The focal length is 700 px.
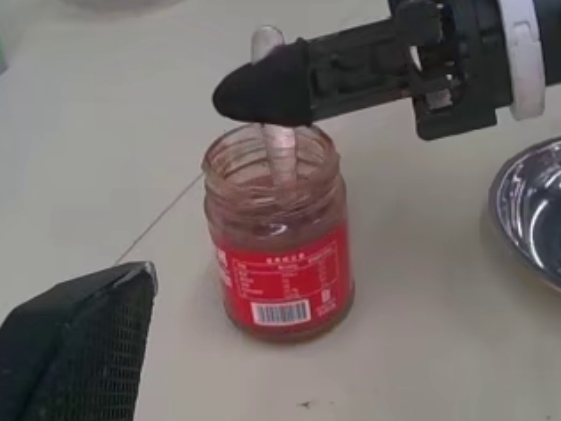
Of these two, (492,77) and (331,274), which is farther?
(331,274)

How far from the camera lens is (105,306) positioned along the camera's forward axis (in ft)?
0.28

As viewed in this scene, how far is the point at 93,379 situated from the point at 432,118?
177mm

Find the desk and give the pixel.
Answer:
(38,198)

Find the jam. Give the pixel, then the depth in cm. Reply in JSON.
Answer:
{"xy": [279, 256], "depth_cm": 26.7}

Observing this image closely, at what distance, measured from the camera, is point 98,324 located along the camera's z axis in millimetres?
82

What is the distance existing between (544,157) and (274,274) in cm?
16.3

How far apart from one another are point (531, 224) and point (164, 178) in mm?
212

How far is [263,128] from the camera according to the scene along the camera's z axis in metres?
0.28

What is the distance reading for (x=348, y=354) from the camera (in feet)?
0.96

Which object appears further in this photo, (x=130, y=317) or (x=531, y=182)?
(x=531, y=182)

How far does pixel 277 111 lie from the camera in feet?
0.82

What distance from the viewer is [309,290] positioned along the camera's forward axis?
0.922 feet

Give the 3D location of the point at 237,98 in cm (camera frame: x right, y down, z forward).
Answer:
(-1.5, -4.0, 25.4)

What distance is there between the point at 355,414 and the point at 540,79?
0.465ft

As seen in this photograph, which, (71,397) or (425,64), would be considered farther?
(425,64)

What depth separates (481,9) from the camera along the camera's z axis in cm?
21.1

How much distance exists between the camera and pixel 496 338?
0.29 m

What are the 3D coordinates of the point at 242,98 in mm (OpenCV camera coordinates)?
(-13, -40, 253)
